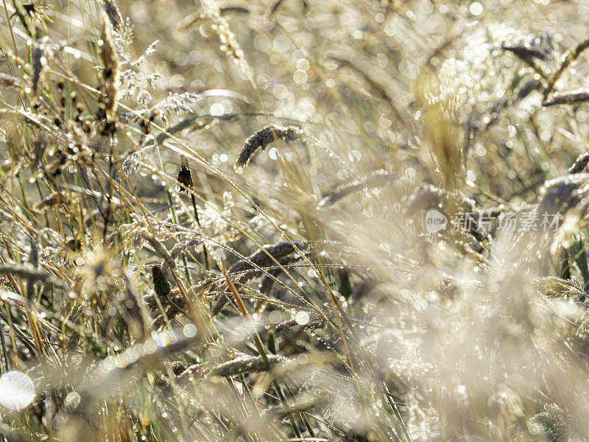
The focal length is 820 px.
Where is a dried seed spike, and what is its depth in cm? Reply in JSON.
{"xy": [108, 82], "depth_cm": 56.8}
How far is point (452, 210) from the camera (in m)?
0.675
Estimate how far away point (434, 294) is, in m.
0.672
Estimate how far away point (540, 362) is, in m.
0.647
